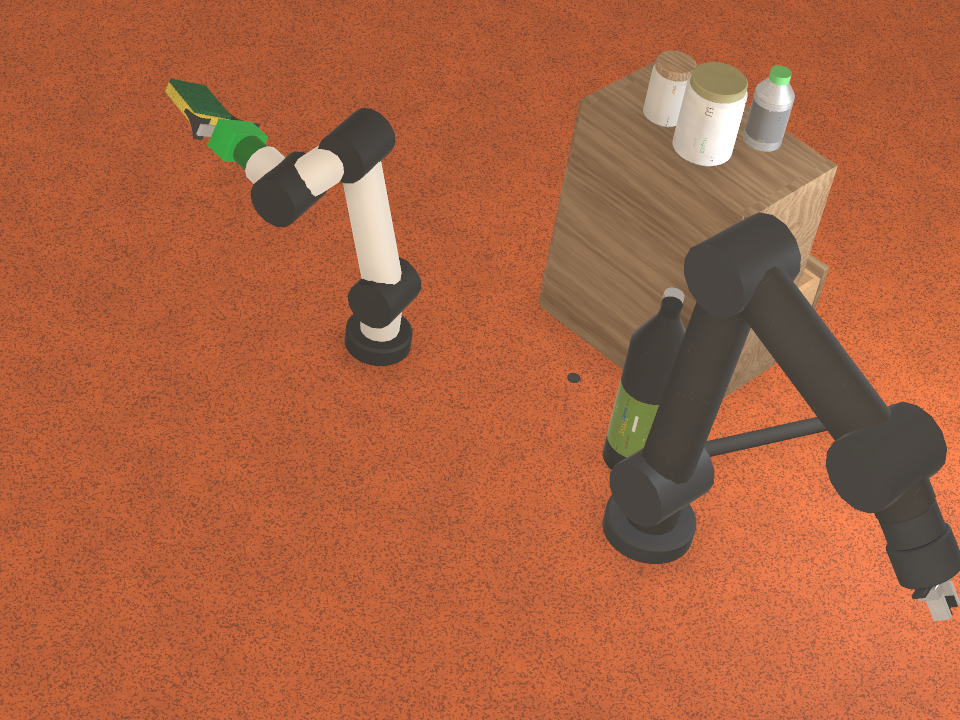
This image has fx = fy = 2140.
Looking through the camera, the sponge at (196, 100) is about 3.17 m away.
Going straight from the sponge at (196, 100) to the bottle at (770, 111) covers 0.85 m.
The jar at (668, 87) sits 3.05 m from the camera.
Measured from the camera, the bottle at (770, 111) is 3.04 m away.
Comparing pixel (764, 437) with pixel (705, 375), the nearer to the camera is pixel (705, 375).
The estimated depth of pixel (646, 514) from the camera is 2.97 m.
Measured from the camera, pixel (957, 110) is 3.93 m away.
